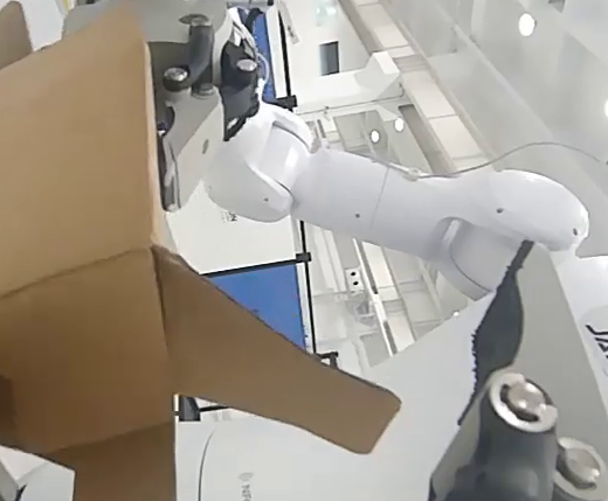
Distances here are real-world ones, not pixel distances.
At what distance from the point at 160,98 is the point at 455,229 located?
0.47 m

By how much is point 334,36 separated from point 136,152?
705.4 centimetres

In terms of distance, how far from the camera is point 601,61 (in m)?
4.79

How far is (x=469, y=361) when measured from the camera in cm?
44.4

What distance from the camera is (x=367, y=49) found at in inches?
264.72

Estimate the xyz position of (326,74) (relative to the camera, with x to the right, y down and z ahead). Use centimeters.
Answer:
(27.2, -209.4, 665.3)

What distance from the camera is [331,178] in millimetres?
583

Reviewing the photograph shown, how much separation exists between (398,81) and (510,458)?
6814 mm

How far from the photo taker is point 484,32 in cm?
592.5

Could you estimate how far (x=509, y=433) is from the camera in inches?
3.12

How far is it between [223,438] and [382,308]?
5.15m

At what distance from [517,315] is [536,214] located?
504mm

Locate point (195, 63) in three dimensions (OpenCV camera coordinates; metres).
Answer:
(-0.039, -0.068, 0.196)

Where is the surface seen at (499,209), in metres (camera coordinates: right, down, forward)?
(0.192, -0.041, 0.582)

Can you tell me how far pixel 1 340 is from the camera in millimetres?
107

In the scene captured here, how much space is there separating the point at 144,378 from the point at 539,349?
0.246ft

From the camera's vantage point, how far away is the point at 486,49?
5976 millimetres

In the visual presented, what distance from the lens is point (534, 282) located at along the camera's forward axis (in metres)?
0.11
